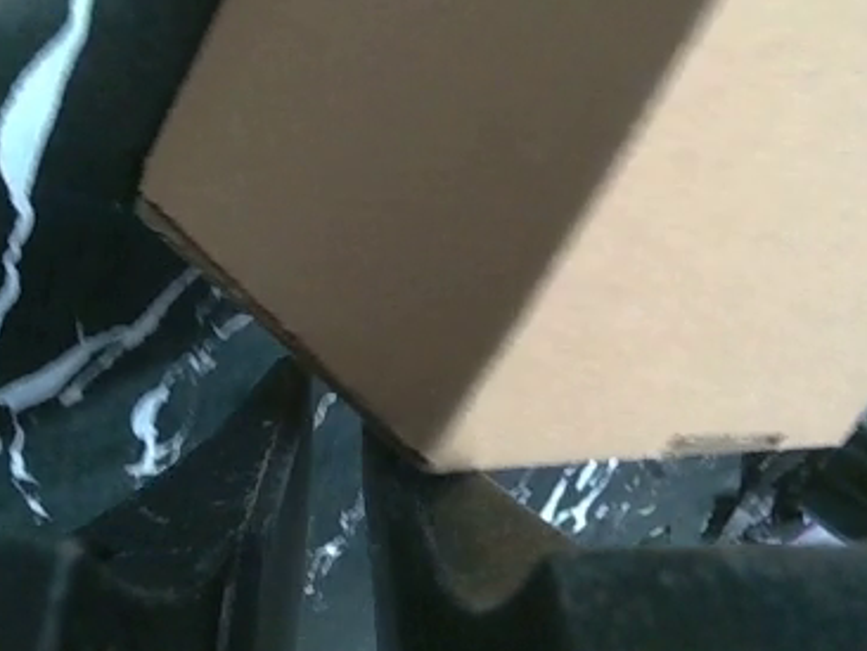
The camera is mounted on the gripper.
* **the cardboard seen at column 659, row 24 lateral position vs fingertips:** right 3.0 centimetres
